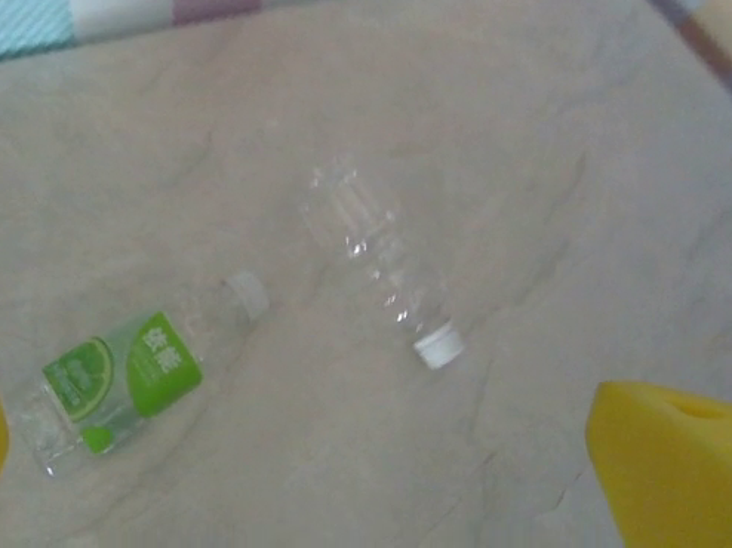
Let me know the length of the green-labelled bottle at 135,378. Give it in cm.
about 17.0 cm
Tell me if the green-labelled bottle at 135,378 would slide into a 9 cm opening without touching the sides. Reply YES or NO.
YES
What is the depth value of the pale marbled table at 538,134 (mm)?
about 551 mm
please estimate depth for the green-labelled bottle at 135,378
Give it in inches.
about 12.8 in
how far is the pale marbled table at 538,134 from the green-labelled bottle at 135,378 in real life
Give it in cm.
about 42.5 cm
